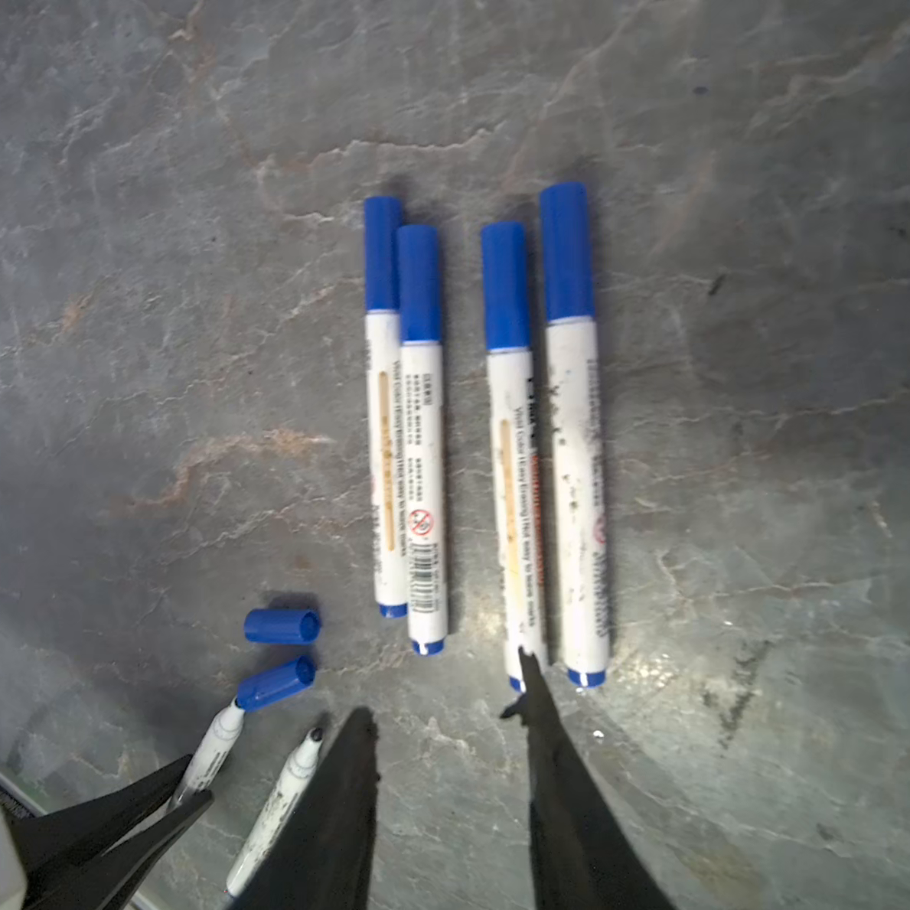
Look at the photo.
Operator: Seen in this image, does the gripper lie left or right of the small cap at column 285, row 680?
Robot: right
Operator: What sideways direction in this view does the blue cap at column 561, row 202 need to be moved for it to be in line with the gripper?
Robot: left
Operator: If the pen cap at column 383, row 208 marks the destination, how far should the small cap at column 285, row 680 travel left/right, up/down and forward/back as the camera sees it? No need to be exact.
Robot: right by 2 inches, up by 7 inches and back by 2 inches
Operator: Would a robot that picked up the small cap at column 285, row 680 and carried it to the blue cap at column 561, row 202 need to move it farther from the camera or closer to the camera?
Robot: closer
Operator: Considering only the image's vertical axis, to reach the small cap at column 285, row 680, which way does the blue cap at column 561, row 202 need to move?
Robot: down
